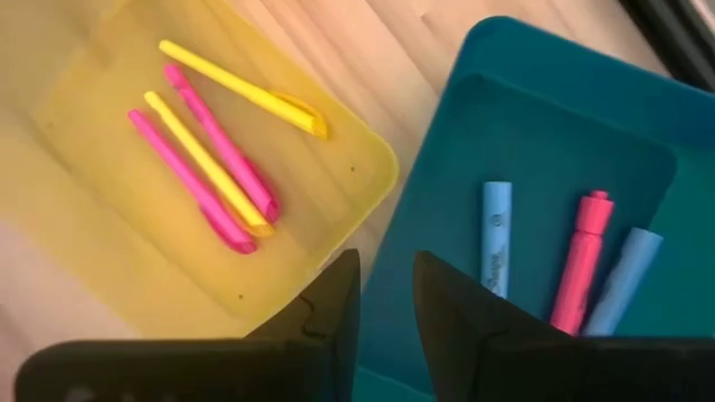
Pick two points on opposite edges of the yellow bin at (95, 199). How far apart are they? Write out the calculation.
Actual size ≈ 24.6 cm
Opposite edges: (55, 263), (256, 30)
Size in the image = √((256 − 55)² + (263 − 30)²) = 308 px
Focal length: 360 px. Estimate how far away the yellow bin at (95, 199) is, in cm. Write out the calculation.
Depth = focal length × actual size / size in the image = 360 × 24.6 / 308 = 28.8 cm
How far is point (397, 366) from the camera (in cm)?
27.7
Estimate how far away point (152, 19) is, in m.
0.27
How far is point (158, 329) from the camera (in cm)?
29.1
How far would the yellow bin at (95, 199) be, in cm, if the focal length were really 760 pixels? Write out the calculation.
Depth = focal length × actual size / size in the image = 760 × 24.6 / 308 = 60.7 cm
